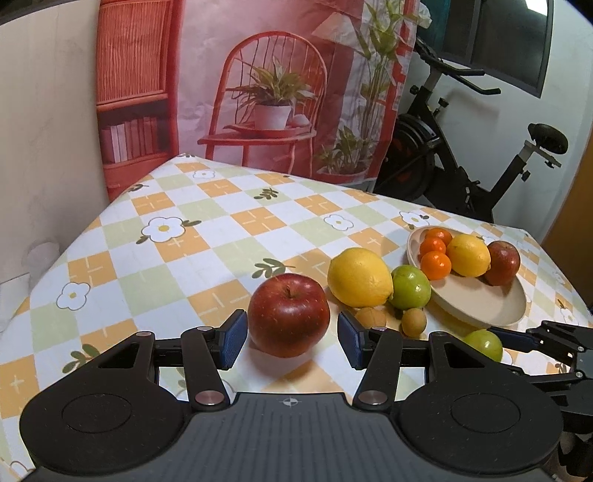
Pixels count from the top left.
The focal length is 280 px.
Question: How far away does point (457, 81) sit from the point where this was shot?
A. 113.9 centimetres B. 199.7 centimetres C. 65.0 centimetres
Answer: A

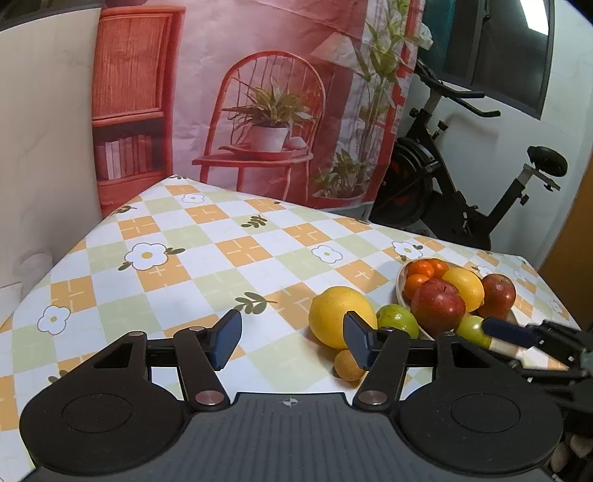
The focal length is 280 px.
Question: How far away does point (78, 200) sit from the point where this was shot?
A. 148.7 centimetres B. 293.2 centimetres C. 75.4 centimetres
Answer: C

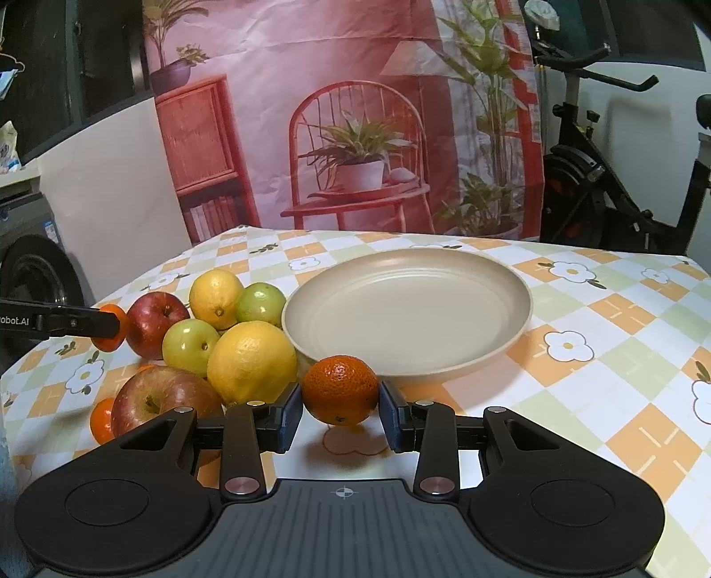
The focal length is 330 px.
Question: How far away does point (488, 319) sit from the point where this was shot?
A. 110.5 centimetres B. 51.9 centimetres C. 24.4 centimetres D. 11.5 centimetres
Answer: C

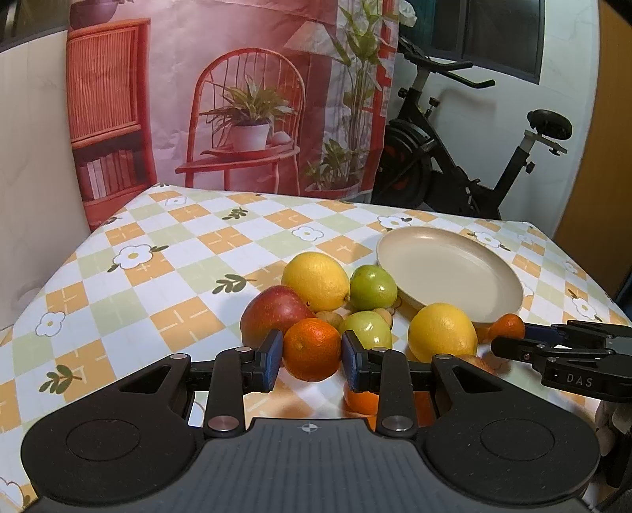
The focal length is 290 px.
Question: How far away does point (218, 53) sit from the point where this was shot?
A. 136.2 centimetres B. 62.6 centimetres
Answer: B

